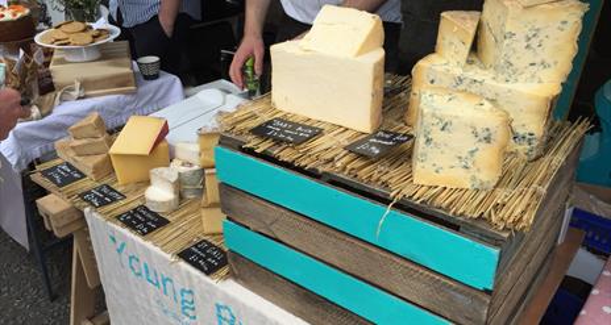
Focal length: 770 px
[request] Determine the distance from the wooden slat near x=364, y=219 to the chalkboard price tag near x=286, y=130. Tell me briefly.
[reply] My estimate is 0.200 metres.
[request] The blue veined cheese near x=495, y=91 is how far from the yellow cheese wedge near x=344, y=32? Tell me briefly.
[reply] That's roughly 0.250 metres.
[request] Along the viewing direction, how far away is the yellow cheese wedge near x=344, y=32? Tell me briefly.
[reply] 1.208 metres, roughly.
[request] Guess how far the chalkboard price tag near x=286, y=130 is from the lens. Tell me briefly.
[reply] 1.214 metres, roughly.
